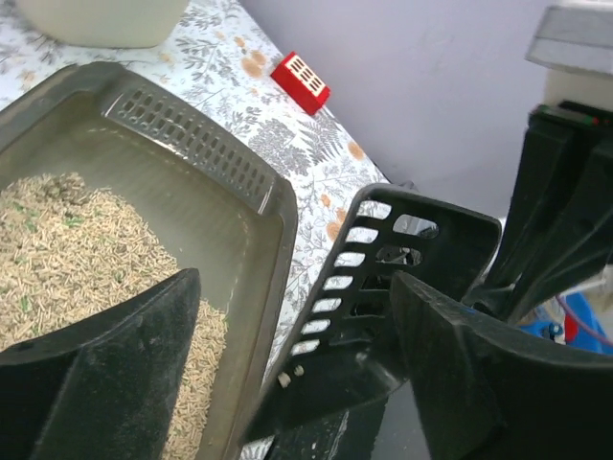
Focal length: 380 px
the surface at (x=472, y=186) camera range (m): 0.731
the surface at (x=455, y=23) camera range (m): 0.596
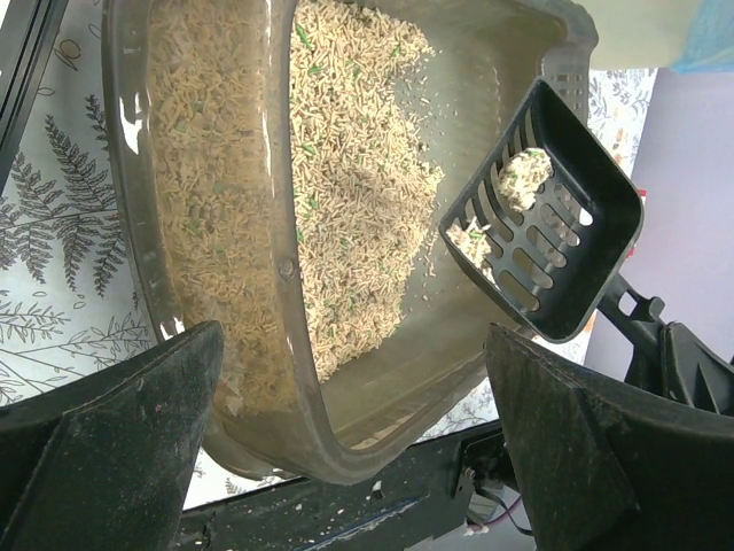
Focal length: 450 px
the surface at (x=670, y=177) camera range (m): 0.689
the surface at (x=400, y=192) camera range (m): 0.328
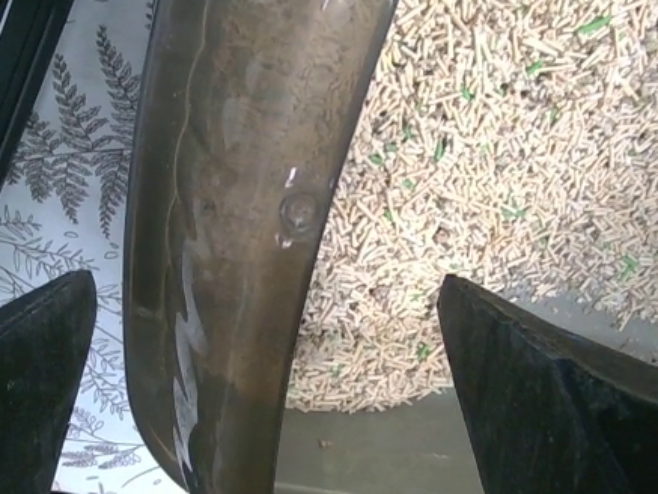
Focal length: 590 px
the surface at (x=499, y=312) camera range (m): 0.118
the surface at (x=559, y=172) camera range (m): 0.230
